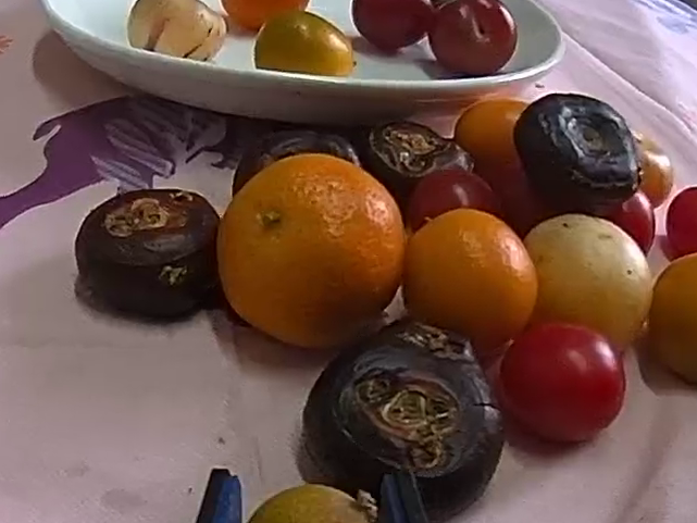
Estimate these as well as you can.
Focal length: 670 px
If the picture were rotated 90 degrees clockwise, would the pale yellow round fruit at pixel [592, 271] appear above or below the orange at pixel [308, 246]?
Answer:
Below.
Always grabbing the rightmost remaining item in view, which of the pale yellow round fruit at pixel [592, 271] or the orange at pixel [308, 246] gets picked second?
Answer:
The orange.
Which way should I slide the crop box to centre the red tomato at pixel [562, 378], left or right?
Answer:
Right.
